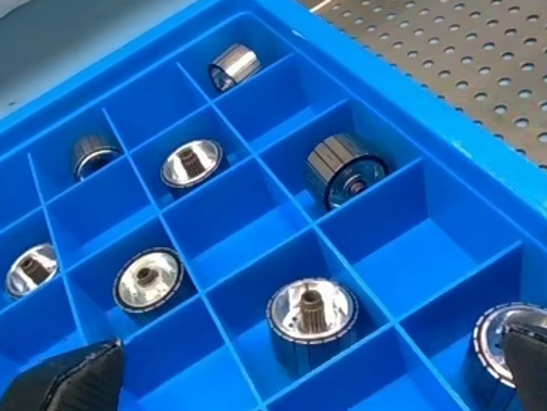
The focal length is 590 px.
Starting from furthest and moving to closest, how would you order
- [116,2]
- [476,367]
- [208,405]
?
[116,2]
[208,405]
[476,367]

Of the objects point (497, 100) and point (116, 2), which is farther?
point (116, 2)

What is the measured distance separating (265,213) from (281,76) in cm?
7.5

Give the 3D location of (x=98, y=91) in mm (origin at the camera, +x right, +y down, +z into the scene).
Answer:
(-97, -62, 328)

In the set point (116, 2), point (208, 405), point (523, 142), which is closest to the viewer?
point (208, 405)

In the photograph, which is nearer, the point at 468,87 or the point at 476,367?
the point at 476,367

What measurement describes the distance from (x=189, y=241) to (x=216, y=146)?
0.052 metres

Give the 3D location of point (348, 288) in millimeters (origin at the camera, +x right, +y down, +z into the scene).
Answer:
(28, 32, 222)

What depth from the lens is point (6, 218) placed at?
1.081 feet

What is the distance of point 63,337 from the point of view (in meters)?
0.270

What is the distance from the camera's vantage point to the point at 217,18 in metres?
0.338

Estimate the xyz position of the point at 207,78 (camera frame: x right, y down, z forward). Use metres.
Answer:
(-0.038, -0.072, 0.342)

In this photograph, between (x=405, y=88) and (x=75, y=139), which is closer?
(x=405, y=88)

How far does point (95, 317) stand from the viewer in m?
0.255

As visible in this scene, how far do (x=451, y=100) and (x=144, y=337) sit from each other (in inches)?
7.96

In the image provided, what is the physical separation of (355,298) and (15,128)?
21.3 centimetres

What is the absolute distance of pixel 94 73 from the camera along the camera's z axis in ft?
1.070

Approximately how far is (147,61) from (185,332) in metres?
0.169

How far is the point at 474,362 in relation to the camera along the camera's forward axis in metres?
0.187

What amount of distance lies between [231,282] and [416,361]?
0.077 meters

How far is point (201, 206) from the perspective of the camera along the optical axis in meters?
0.269

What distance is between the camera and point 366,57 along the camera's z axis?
0.858 feet

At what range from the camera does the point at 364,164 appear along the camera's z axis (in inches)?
9.95
